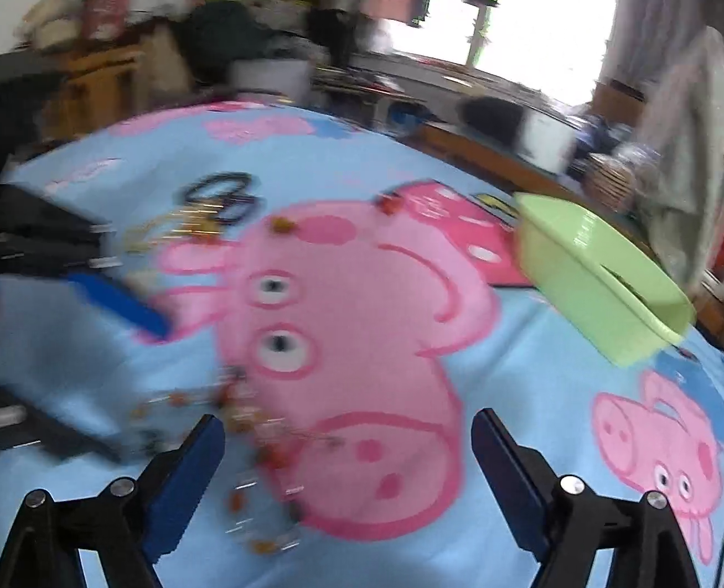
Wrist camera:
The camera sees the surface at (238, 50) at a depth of 130.3 centimeters.
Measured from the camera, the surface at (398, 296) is 19.4 centimeters away.
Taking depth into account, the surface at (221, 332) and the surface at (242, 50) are 180.7 centimeters apart.
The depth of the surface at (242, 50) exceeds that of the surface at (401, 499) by 121.2 centimeters.
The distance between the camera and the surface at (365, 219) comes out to 25.8 centimeters.
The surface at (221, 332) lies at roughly 15.1 centimeters from the camera.
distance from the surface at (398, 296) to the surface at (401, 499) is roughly 11.4 centimeters
